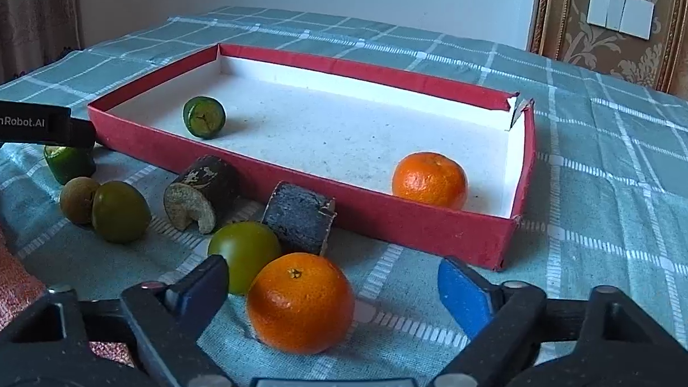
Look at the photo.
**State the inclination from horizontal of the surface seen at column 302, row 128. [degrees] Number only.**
1

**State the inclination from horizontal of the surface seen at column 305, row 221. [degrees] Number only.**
34

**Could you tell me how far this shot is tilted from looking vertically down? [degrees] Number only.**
55

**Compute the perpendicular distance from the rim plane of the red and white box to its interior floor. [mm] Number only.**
32

